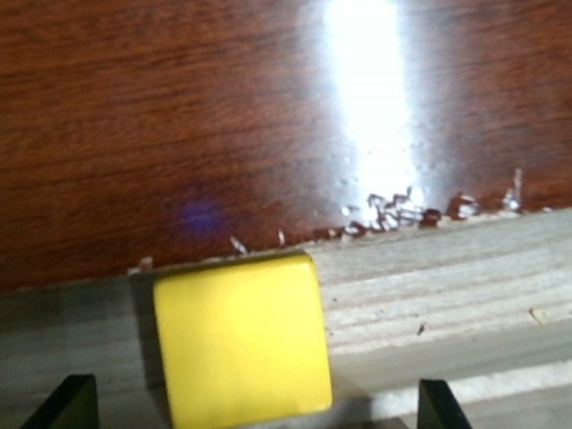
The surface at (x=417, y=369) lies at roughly 8 in from the camera.
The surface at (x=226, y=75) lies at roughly 5 in from the camera.
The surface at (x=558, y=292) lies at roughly 9 in from the camera.
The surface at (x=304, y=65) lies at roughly 5 in from the camera.
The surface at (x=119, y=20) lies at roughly 5 in from the camera.
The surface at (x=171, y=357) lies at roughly 7 in from the camera.
